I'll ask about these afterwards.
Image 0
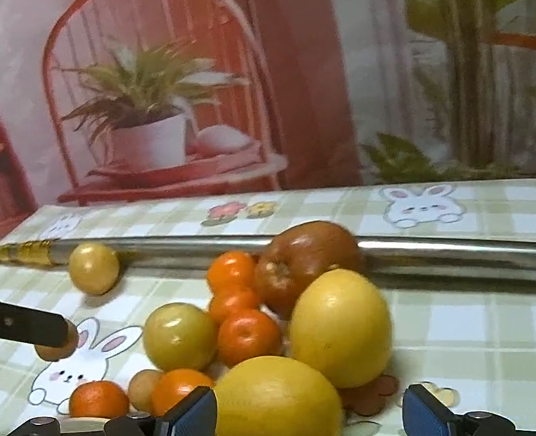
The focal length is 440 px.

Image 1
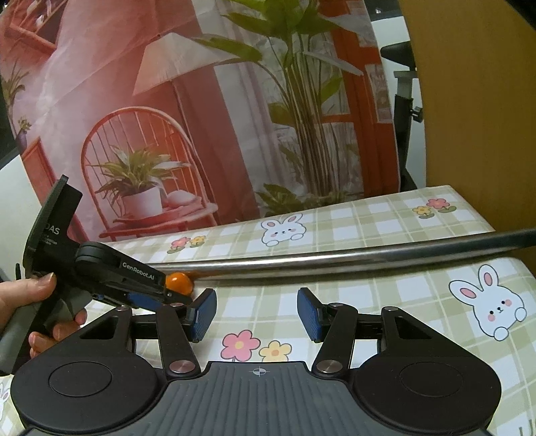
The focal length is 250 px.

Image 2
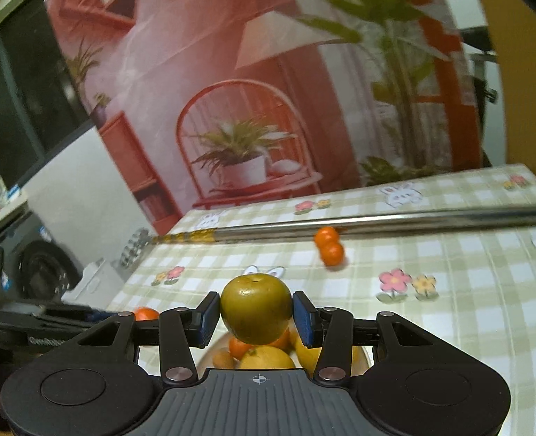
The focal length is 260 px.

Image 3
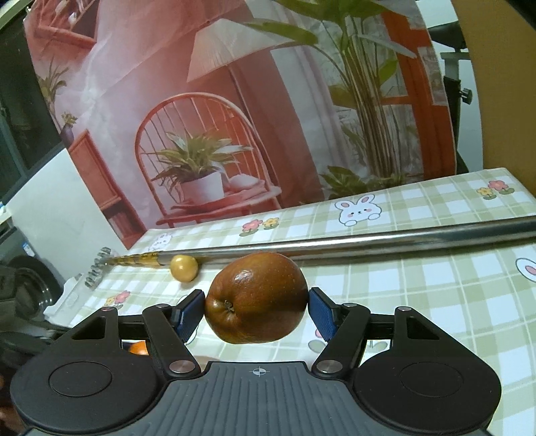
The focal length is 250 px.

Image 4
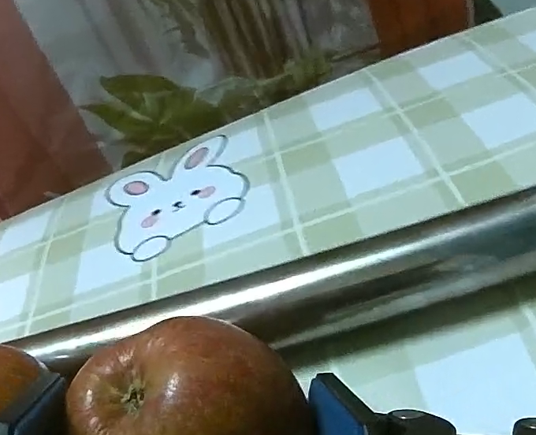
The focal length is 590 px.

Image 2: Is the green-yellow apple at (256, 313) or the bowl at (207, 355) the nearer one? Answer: Depth-wise, of the green-yellow apple at (256, 313) and the bowl at (207, 355), the nearer is the green-yellow apple.
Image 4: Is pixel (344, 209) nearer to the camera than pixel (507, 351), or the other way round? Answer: Of pixel (507, 351) and pixel (344, 209), the one in front from the camera's view is pixel (507, 351).
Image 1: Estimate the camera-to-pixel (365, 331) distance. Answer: The depth of pixel (365, 331) is 8.4 cm.
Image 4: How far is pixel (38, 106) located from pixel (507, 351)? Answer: Between pixel (38, 106) and pixel (507, 351), the distance is 47.2 cm.
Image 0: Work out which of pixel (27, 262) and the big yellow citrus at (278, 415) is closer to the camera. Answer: Looking at pixel (27, 262) and the big yellow citrus at (278, 415), what sits nearer the lens is the big yellow citrus at (278, 415).
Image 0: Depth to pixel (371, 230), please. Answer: The camera sees pixel (371, 230) at a depth of 37.0 cm.
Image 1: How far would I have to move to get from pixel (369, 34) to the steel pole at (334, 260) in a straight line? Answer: The straight-line distance between pixel (369, 34) and the steel pole at (334, 260) is 53.1 cm.
